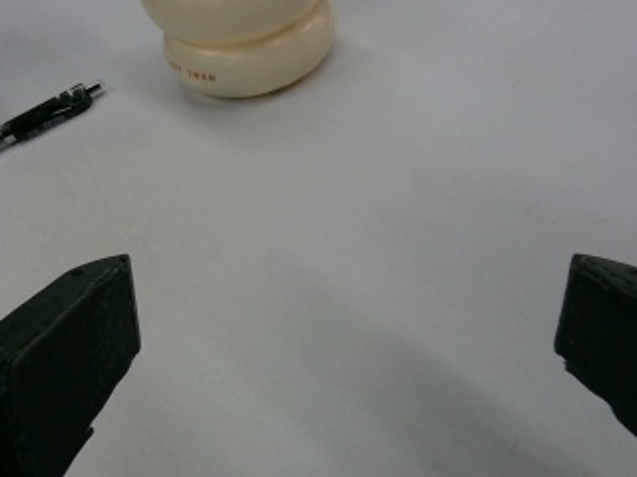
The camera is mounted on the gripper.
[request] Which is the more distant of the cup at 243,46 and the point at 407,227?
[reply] The cup at 243,46 is more distant.
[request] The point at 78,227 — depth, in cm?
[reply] Its depth is about 20.3 centimetres.
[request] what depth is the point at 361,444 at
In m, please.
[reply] It's about 0.132 metres away.
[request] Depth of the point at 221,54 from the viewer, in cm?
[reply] I'd estimate 21.9 centimetres.
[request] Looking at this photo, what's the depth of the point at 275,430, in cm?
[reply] It's roughly 13.7 centimetres from the lens.
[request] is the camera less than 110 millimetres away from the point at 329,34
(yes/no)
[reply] no
